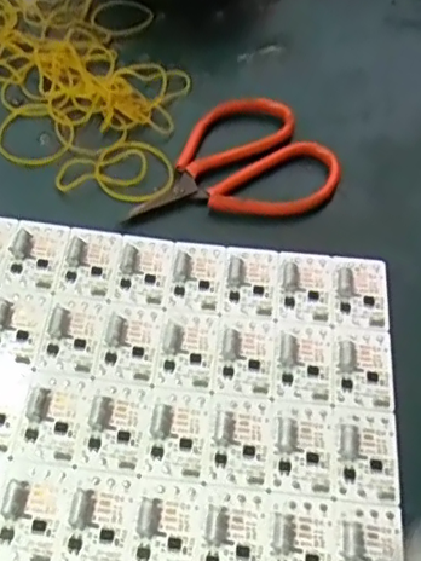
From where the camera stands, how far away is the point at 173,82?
15.84 inches

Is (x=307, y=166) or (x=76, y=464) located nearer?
(x=76, y=464)

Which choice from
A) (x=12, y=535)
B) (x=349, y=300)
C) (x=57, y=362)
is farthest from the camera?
(x=349, y=300)

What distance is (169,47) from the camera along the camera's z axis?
423 mm

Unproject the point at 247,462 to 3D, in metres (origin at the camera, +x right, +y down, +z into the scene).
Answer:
(0.015, 0.073, 0.269)

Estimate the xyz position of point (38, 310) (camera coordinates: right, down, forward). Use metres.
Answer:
(-0.077, 0.013, 0.301)

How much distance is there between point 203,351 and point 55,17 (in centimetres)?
24.9

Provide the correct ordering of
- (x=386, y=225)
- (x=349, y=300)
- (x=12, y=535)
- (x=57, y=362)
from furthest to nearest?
(x=386, y=225), (x=349, y=300), (x=57, y=362), (x=12, y=535)

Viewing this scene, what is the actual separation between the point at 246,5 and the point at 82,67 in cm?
12.3

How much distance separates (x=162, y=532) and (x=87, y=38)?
11.68 inches

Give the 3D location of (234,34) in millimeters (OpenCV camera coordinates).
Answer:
(14, -154, 437)

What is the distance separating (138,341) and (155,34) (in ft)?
0.724

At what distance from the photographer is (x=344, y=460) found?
0.272 m

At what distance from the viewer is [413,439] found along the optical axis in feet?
0.919

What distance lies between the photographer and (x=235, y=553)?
0.247 metres

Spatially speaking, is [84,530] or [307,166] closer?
[84,530]

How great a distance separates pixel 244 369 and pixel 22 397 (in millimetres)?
95

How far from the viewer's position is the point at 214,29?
43.7 centimetres

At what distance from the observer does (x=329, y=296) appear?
31.9 cm

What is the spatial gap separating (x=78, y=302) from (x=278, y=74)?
19.7 cm

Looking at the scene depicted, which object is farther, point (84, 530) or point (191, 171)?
point (191, 171)

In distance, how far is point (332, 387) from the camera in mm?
291

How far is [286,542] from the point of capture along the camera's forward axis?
246 mm
